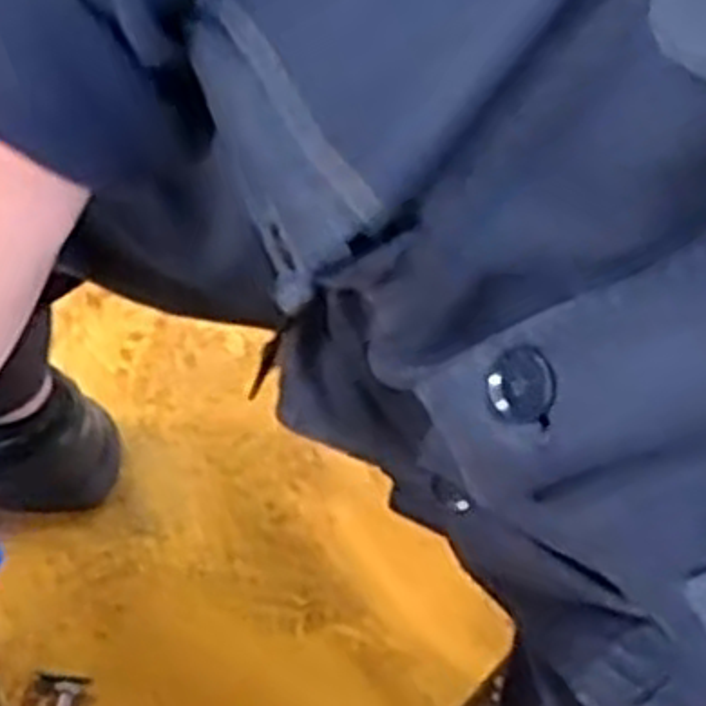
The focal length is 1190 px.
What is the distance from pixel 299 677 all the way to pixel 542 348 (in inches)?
22.34

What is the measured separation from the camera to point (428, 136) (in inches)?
11.14

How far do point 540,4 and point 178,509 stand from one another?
67.4cm

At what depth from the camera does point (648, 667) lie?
45.5cm

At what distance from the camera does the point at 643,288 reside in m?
0.312

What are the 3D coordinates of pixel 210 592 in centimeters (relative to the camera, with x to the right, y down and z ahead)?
(-10.3, 17.4, 85.4)

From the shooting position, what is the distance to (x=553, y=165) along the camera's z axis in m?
0.288

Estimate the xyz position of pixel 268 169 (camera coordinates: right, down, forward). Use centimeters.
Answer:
(-2.3, -4.8, 31.6)

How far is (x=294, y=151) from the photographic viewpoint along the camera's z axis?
310 millimetres

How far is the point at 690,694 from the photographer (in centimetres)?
44.2

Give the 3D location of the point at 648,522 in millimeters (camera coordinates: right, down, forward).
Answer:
(78, 46, 334)

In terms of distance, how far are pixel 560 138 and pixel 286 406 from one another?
261 millimetres

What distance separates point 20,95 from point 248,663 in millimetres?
607

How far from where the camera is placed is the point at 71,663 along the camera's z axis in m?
0.804

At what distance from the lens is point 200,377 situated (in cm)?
92.6

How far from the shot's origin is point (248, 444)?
2.996 feet
